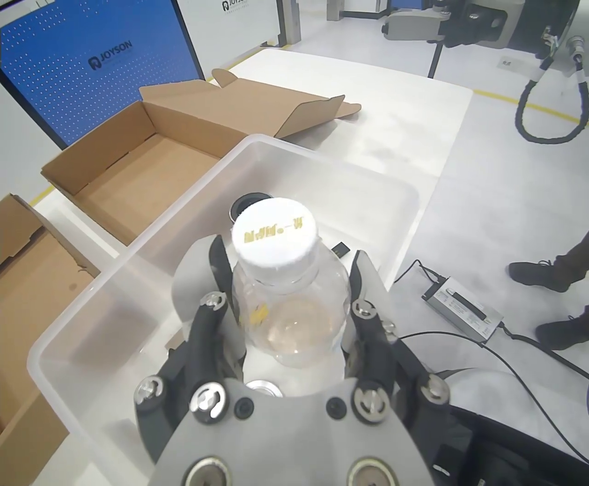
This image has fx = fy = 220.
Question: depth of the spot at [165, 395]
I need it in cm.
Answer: Approximately 6.8 centimetres.

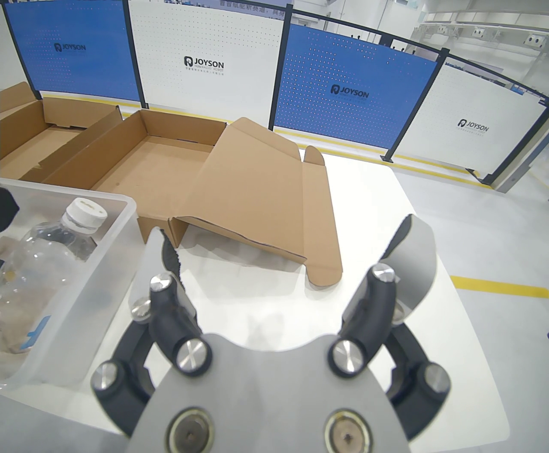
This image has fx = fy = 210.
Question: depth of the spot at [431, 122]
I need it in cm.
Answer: Approximately 204.6 centimetres.

